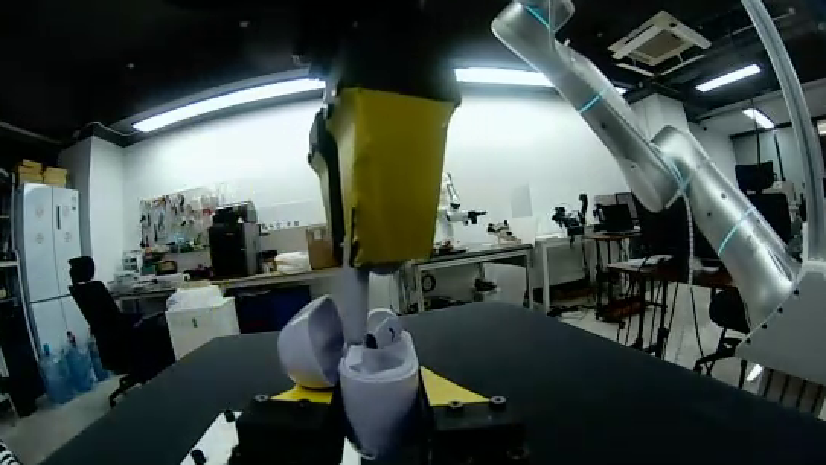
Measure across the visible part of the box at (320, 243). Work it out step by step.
Physical size ≈ 31.9 cm
Opposite edges: (317, 226), (324, 267)
Apparent size = √((324 − 317)² + (267 − 226)²) = 42 px
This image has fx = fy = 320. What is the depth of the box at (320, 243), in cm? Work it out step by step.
Depth = focal length × physical size / apparent size = 320 × 31.9 / 42 = 243.0 cm
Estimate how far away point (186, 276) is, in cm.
265.1
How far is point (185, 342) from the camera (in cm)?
184.8
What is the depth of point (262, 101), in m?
3.061
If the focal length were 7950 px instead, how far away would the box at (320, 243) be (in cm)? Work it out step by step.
Depth = focal length × physical size / apparent size = 7950 × 31.9 / 42 = 6038.2 cm
